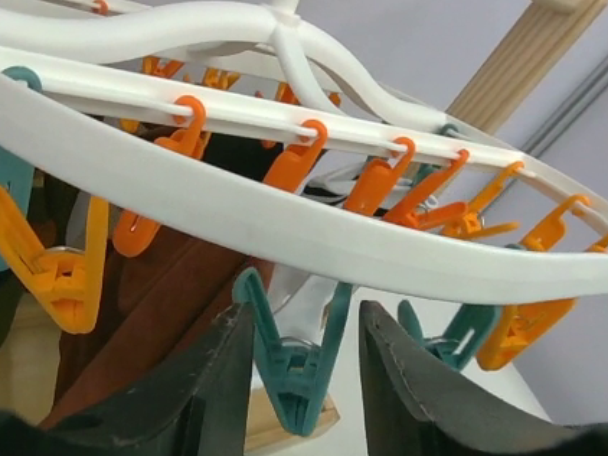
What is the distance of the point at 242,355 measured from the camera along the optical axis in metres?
0.121

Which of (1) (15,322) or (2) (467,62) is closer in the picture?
(1) (15,322)

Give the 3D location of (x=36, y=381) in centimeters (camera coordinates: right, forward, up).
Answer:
(-29.0, 60.0, -16.7)

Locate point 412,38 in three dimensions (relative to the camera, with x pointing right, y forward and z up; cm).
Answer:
(13.8, 72.2, 24.1)

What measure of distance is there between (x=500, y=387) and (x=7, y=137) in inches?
39.33

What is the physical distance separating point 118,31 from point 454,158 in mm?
183

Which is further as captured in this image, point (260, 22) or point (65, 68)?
point (260, 22)

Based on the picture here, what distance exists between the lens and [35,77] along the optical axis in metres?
0.166

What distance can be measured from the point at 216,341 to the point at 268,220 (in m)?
0.030

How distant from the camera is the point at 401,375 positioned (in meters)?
0.092

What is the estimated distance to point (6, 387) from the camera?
1.907ft

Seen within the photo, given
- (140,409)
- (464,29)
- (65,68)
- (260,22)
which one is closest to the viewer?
(140,409)

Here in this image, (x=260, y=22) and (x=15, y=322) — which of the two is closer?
(x=260, y=22)

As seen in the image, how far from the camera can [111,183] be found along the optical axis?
12.5cm

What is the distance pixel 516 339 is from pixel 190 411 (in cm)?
19.0

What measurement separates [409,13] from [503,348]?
54.9 cm

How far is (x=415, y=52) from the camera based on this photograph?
74.5 cm

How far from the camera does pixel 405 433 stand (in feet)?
0.249

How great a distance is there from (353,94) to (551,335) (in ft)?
2.840

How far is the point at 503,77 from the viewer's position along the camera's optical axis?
47.0 centimetres

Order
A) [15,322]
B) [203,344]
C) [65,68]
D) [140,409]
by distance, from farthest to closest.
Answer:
[15,322] → [65,68] → [203,344] → [140,409]

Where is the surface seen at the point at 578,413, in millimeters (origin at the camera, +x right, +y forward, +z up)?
(499, 1010, -337)

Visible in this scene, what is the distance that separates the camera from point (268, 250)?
128 mm
